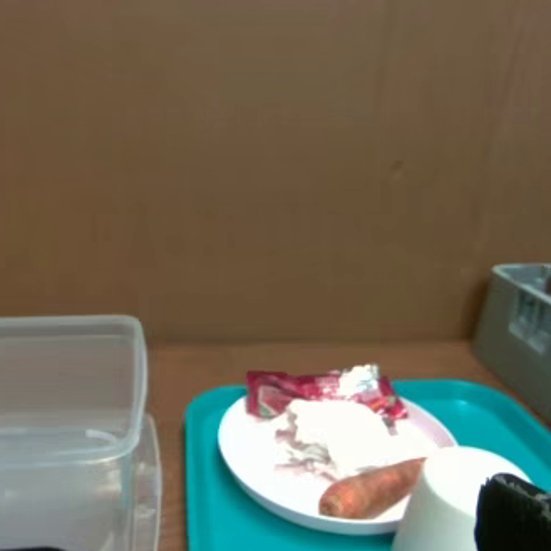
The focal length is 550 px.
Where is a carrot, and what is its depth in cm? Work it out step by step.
Position in the image: (362, 494)
Opposite edges: (367, 471), (381, 512)
Apparent size = sqrt((381 - 367)^2 + (512 - 471)^2) = 43 px
Real size ≈ 2.8 cm
Depth = focal length * real size / apparent size = 550 * 2.8 / 43 = 35.8 cm
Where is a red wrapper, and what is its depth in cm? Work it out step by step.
Position in the image: (277, 387)
Opposite edges: (248, 390), (395, 394)
Apparent size = sqrt((395 - 248)^2 + (394 - 390)^2) = 147 px
Real size ≈ 13.1 cm
Depth = focal length * real size / apparent size = 550 * 13.1 / 147 = 49.0 cm
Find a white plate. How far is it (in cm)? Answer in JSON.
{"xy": [288, 491], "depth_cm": 39.8}
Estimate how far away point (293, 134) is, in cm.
57.5
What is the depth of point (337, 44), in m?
0.545
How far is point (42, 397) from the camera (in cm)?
46.7
